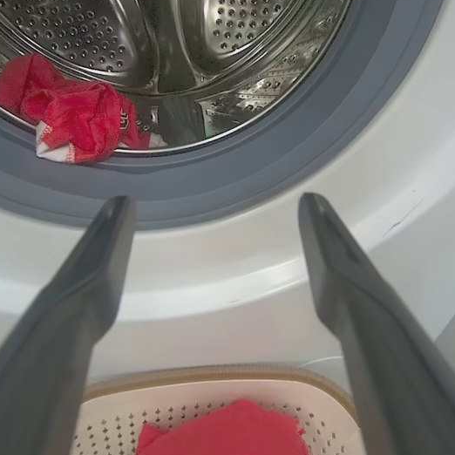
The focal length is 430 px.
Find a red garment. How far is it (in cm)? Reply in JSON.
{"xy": [247, 433], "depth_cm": 36.1}
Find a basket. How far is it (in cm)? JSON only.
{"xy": [163, 398], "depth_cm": 40.6}
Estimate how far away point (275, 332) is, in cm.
38.6
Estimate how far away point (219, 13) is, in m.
0.581
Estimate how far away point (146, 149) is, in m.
0.366
